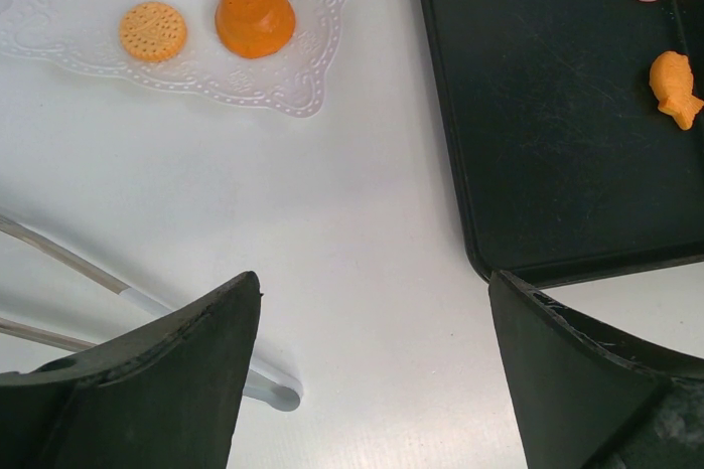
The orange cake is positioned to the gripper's left.
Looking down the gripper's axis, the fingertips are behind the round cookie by 10 in.
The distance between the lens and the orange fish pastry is 14 in.
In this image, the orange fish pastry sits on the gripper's right.
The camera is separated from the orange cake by 13 in.
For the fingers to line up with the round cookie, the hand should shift 7 in left.
